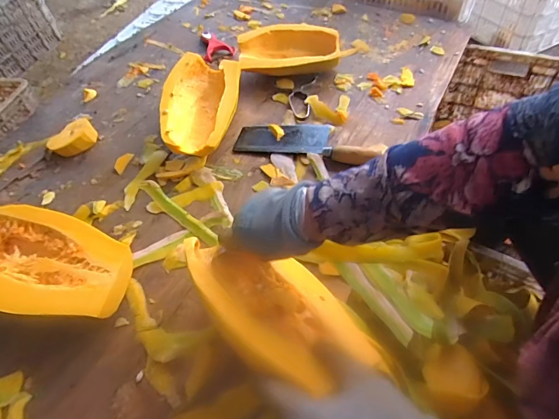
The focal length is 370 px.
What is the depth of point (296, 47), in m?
0.775
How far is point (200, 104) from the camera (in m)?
0.635
